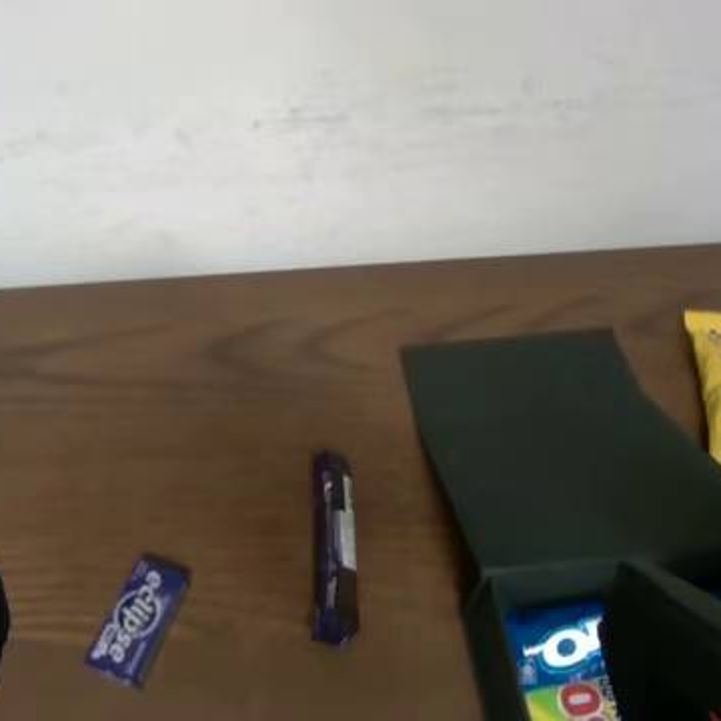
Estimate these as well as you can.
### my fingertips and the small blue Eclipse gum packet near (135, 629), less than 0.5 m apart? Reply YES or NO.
YES

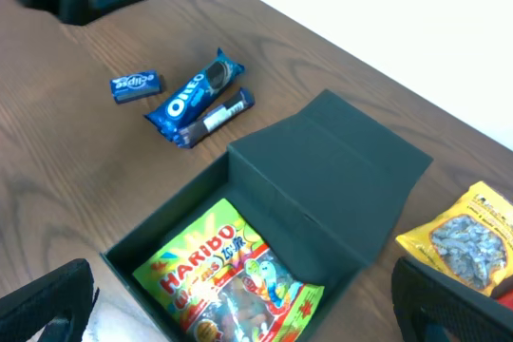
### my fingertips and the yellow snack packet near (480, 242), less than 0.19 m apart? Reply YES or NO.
NO

